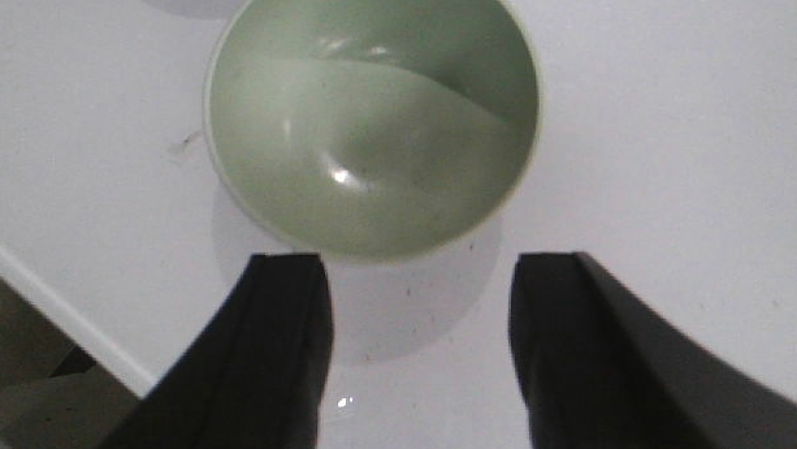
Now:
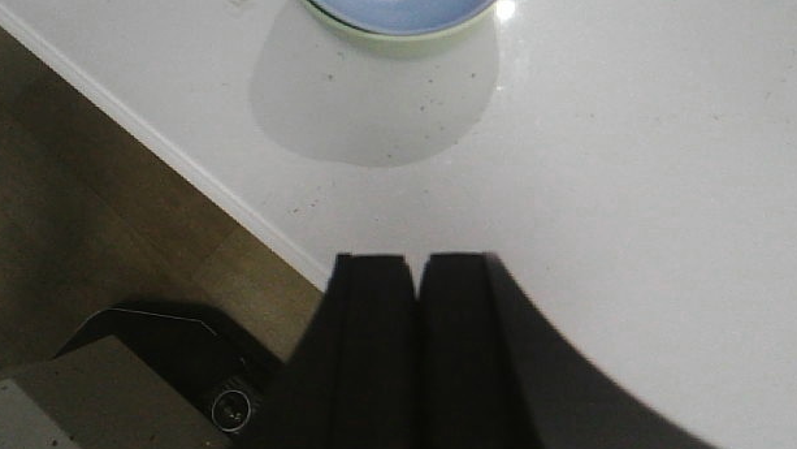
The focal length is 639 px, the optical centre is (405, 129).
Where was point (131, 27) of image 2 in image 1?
[51, 189]
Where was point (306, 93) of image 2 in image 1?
hidden
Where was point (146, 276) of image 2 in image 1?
hidden
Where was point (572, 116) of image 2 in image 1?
hidden
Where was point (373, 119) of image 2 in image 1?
[349, 307]
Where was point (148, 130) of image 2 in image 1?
[77, 327]
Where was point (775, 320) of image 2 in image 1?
out of view
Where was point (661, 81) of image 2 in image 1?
[703, 248]
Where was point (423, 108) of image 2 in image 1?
[409, 291]
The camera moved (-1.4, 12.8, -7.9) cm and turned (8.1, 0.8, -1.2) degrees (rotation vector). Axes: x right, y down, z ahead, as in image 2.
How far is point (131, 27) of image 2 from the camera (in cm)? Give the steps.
Same point in image 1: (51, 189)
Lens distortion: small
Corrected for the turn = (51, 189) rotated by (-8.1, -0.8, 1.2) degrees = (29, 275)
Disparity in y = 275 - 27 = 248 px
Pixels from centre = 275 - 129 = 146 px
Depth = (focal length × move down - pixels from centre × move ahead) / disparity = (639 × 12.8 - 146 × (-7.9)) / 248 = (8179.2 - (-1153.4)) / 248 = 9332.6 / 248 = 37.6 cm
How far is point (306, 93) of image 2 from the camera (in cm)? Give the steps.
Same point in image 1: hidden, so can't triangulate
Estimated depth ≈ 36.5 cm
